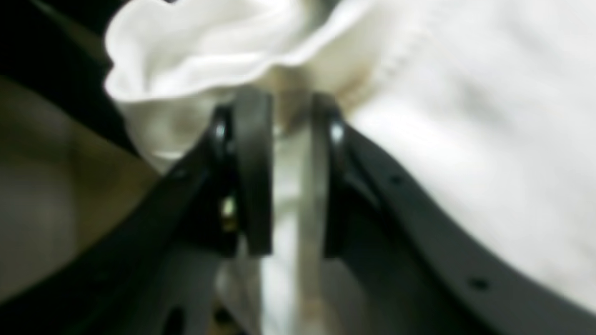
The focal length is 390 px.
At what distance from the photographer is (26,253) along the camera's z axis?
1.268 metres

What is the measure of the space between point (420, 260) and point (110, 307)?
46 mm

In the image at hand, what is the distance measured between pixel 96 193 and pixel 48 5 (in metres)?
0.822

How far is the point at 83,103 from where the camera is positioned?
2.639ft

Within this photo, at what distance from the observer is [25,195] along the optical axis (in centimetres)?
133.3

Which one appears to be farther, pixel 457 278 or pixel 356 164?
pixel 356 164

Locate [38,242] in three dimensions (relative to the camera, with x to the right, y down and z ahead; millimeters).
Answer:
(-875, 252, 1312)

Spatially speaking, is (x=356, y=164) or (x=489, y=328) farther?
(x=356, y=164)

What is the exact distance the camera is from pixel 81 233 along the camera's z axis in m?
1.421

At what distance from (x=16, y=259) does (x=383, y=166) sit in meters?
1.497

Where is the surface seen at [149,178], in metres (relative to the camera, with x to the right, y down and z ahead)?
(-0.514, 0.038, 1.350)

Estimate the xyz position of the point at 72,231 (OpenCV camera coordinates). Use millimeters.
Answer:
(-828, 232, 1430)

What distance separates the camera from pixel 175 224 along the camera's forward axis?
7.1cm

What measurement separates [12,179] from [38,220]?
0.163 metres

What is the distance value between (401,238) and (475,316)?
1.8 centimetres

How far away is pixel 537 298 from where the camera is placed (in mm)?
57

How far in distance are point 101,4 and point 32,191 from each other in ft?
2.790

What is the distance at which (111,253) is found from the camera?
0.064 m

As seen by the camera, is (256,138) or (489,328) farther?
(256,138)

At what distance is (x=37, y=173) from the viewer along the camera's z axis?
139.4 cm

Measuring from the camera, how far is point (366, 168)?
0.279ft
